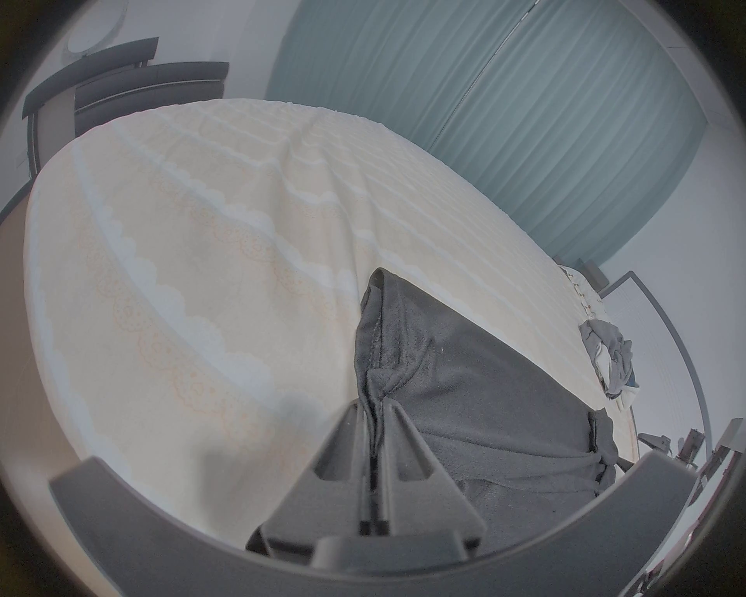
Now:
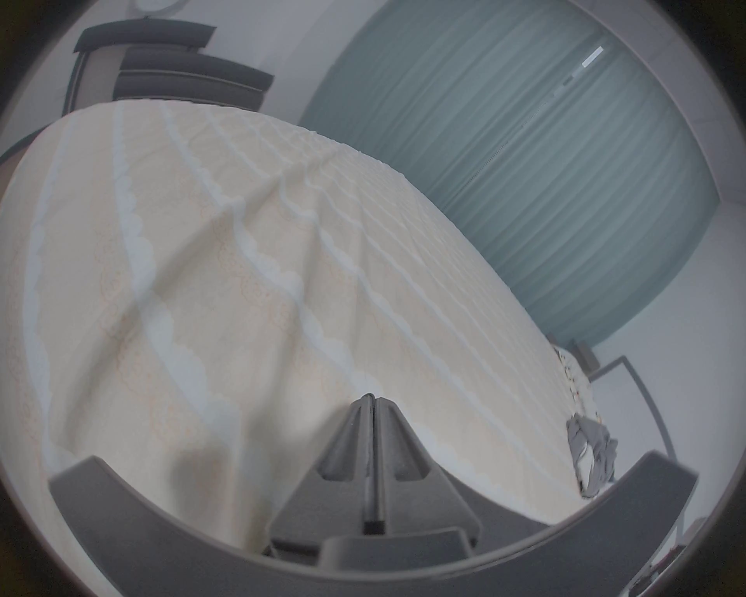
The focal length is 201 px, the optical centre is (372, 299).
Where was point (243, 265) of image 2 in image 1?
[289, 196]
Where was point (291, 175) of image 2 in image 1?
[292, 139]
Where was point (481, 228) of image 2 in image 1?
[471, 161]
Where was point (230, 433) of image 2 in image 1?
[313, 280]
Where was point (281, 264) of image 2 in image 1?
[313, 194]
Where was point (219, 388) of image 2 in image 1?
[300, 258]
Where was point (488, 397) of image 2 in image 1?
[491, 283]
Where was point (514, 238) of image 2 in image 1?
[505, 166]
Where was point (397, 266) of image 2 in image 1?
[395, 192]
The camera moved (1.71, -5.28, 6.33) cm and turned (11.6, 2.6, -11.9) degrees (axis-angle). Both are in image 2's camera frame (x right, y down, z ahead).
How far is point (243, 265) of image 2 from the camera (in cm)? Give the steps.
In image 1: (289, 196)
Lens distortion: too large to triangulate
Depth ≈ 11.8 cm
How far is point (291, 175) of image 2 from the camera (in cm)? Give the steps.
In image 1: (292, 139)
Lens distortion: too large to triangulate
Depth ≈ 22.3 cm
